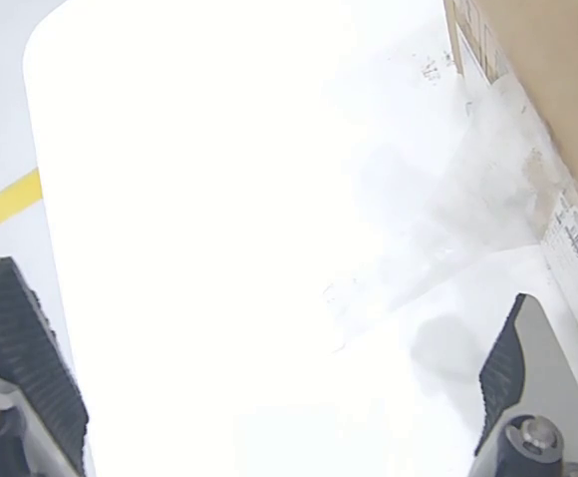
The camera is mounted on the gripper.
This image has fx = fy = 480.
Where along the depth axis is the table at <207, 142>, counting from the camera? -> About 17.1 inches from the camera.
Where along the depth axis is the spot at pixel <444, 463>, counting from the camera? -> About 12.8 inches from the camera.
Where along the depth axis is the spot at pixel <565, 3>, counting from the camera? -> About 5.1 inches from the camera.
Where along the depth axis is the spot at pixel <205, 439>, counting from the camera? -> About 15.4 inches from the camera.
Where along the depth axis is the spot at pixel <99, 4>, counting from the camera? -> About 20.1 inches from the camera.
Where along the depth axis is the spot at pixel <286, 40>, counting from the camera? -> About 16.5 inches from the camera.
